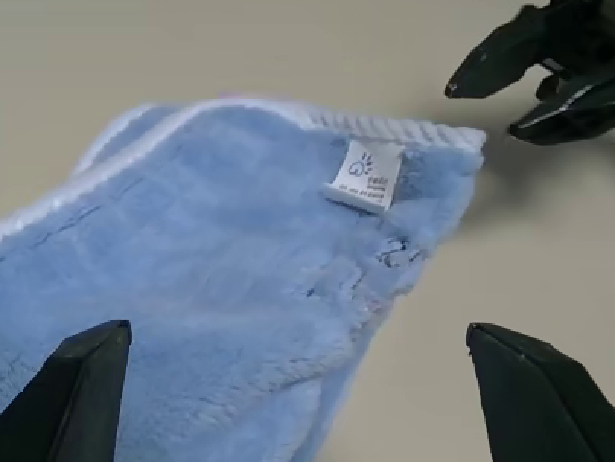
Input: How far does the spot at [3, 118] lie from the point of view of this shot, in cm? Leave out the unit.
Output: 27.9
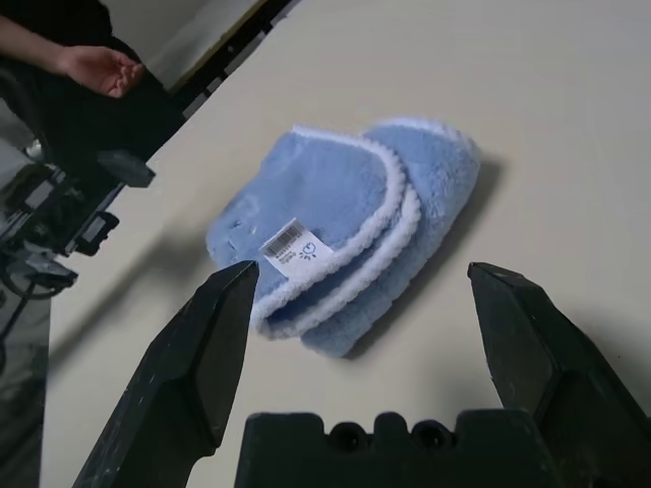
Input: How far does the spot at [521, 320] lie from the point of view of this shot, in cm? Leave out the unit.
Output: 9.1
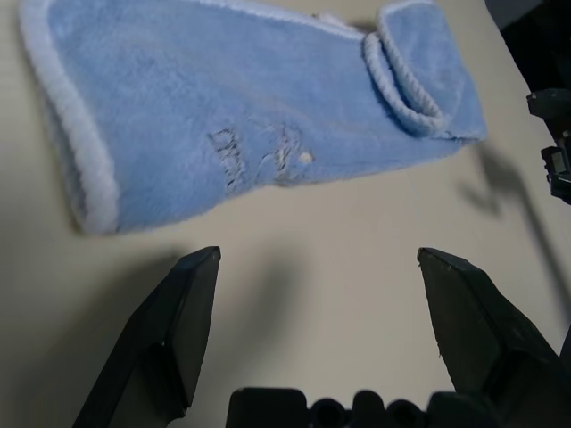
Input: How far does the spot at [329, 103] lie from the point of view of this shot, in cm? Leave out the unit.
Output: 18.9
